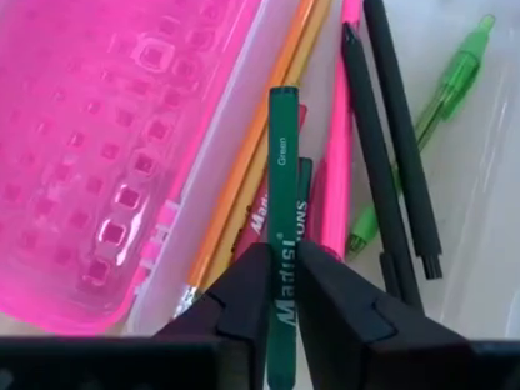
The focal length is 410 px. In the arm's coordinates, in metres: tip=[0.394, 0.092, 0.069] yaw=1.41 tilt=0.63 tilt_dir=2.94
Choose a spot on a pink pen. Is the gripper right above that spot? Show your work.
Pink pen: at (338, 150)
Going straight down, the gripper lands at: (266, 280)
Gap right in the image ≈ 0.031 m
Gap up in the image ≈ 0.055 m
Image right, in the arm's axes = (cos(yaw), sin(yaw)) = (cos(1.41), sin(1.41)) = (0.160, 0.987)
Image up, in the arm's axes = (-sin(yaw), cos(yaw)) = (-0.987, 0.160)
Move = gap right * image right + gap up * image up = 0.031 * (0.160, 0.987) + 0.055 * (-0.987, 0.160) = (-0.049, 0.039) m
New position = tip + move = (0.394, 0.092) + (-0.049, 0.039) = (0.345, 0.131) m
Length of the move = sqrt((-0.049)^2 + 0.039^2) = 0.063 m
Lined up (within 0.02 m)? 0.063 >= 0.02, so no
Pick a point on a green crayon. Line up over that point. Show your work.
Green crayon: at (284, 201)
Going straight down, the gripper lands at: (266, 280)
Gap right in the image ≈ -0.001 m
Gap up in the image ≈ 0.014 m
Image right, in the arm's axes = (cos(yaw), sin(yaw)) = (cos(1.41), sin(1.41)) = (0.160, 0.987)
Image up, in the arm's axes = (-sin(yaw), cos(yaw)) = (-0.987, 0.160)
Move = gap right * image right + gap up * image up = -0.001 * (0.160, 0.987) + 0.014 * (-0.987, 0.160) = (-0.014, 0.001) m
New position = tip + move = (0.394, 0.092) + (-0.014, 0.001) = (0.380, 0.093) m
Length of the move = sqrt((-0.014)^2 + 0.001^2) = 0.014 m
Lined up to begin with (within 0.02 m)? 0.014 < 0.02, so yes
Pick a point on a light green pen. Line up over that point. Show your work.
Light green pen: at (445, 93)
Going straight down, the gripper lands at: (266, 280)
Gap right in the image ≈ 0.084 m
Gap up in the image ≈ 0.084 m
Image right, in the arm's axes = (cos(yaw), sin(yaw)) = (cos(1.41), sin(1.41)) = (0.160, 0.987)
Image up, in the arm's axes = (-sin(yaw), cos(yaw)) = (-0.987, 0.160)
Move = gap right * image right + gap up * image up = 0.084 * (0.160, 0.987) + 0.084 * (-0.987, 0.160) = (-0.069, 0.096) m
New position = tip + move = (0.394, 0.092) + (-0.069, 0.096) = (0.325, 0.188) m
Length of the move = sqrt((-0.069)^2 + 0.096^2) = 0.118 m
Lined up to begin with (within 0.02 m)? 0.118 >= 0.02, so no
